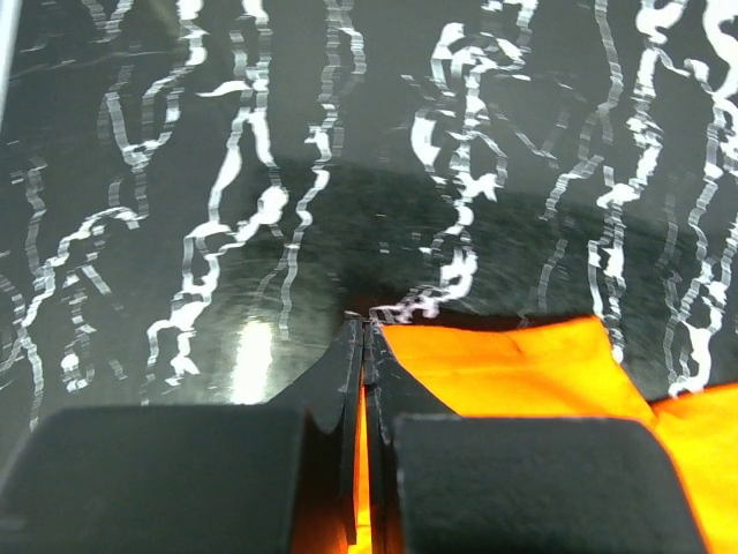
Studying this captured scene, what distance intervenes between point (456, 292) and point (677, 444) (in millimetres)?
160

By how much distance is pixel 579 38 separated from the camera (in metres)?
0.248

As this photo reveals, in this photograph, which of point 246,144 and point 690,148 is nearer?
point 246,144

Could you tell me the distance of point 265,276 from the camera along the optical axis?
0.775 ft

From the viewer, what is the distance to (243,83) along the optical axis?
0.765ft

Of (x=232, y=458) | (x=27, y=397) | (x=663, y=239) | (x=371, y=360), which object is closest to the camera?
(x=232, y=458)

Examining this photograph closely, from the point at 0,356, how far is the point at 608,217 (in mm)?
331

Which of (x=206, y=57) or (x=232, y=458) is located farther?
(x=206, y=57)

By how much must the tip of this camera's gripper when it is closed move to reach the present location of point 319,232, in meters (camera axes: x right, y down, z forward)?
(-0.025, -0.045, 0.089)

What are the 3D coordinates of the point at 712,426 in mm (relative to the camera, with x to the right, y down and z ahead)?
(197, 84, 256)

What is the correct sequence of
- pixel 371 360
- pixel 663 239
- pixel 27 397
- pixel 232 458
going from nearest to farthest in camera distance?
pixel 232 458
pixel 371 360
pixel 27 397
pixel 663 239

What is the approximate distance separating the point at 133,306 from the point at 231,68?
13.3cm

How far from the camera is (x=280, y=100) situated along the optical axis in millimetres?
235

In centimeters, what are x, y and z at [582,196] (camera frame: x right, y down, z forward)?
(11.9, -4.7, 25.0)

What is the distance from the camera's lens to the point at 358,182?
23.9 centimetres

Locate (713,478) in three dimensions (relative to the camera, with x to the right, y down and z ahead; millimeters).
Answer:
(198, 114, 258)

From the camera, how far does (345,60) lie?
0.237 meters

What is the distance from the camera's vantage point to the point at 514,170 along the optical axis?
24.6cm

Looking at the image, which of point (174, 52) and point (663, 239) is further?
point (663, 239)

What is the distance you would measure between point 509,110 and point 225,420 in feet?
0.825

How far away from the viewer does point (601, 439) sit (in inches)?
1.29

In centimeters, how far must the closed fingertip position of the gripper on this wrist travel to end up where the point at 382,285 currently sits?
9.4

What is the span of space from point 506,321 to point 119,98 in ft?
0.772

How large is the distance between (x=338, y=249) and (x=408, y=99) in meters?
0.089

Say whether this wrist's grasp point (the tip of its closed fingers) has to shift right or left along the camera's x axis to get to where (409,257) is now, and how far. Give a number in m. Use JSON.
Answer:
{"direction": "right", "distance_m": 0.023}

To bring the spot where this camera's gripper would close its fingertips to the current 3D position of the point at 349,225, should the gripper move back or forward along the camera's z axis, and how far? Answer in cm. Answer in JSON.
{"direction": "forward", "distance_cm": 9.0}

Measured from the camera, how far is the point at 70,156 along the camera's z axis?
227 millimetres
